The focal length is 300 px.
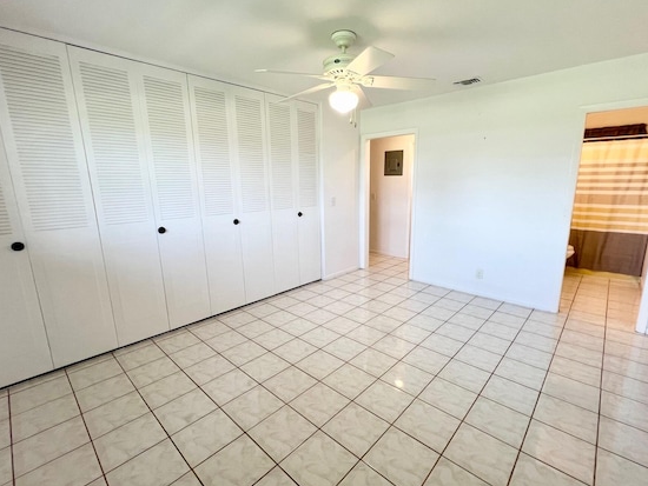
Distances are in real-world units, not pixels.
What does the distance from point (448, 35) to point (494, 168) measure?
1.62 meters

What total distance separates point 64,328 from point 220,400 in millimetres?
1344

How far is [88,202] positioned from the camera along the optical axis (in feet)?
7.49

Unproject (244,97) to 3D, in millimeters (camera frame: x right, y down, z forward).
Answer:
(-770, -1437, 3002)

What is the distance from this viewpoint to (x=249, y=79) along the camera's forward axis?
9.47ft

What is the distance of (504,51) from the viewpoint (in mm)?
2217

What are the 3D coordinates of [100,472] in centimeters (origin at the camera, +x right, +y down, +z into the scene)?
(-108, 111, 151)

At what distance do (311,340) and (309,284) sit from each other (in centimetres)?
142

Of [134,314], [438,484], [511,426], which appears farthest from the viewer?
[134,314]

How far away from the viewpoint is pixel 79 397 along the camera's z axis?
6.69ft

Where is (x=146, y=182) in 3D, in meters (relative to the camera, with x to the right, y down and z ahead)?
(-1.44, -0.49, 2.53)

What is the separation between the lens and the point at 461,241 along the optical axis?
3530 mm

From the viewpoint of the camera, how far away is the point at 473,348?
242 centimetres

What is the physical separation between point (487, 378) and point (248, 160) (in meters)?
2.83

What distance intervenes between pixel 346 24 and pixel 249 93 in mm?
1482

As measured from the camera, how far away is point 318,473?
1441 mm

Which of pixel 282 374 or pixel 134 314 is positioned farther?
pixel 134 314

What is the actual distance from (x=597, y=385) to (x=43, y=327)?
3.83 meters

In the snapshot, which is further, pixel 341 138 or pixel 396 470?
pixel 341 138

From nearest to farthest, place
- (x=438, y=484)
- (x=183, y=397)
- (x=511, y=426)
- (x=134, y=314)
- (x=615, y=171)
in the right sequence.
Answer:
(x=438, y=484) < (x=511, y=426) < (x=183, y=397) < (x=134, y=314) < (x=615, y=171)

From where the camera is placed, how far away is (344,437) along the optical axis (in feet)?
5.35

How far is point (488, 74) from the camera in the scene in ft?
8.89

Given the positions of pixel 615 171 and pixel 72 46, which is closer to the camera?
pixel 72 46
